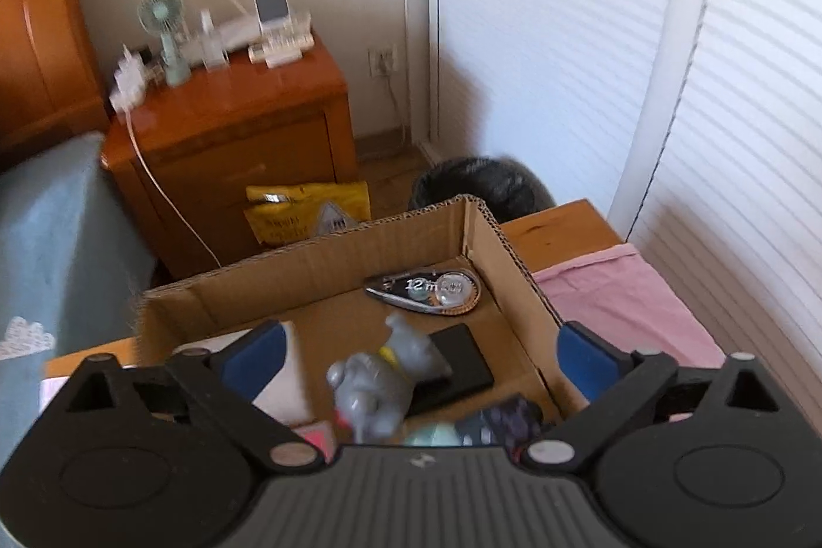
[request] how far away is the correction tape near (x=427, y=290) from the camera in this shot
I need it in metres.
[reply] 0.31 metres.
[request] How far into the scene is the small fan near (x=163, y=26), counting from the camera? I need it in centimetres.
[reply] 70 centimetres.
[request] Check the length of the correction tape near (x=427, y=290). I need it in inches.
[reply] 3 inches.
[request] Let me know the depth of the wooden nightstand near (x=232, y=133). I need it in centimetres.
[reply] 71 centimetres.
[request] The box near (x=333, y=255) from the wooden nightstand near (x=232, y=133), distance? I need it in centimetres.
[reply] 52 centimetres.
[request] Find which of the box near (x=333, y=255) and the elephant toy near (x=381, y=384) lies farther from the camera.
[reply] The box.
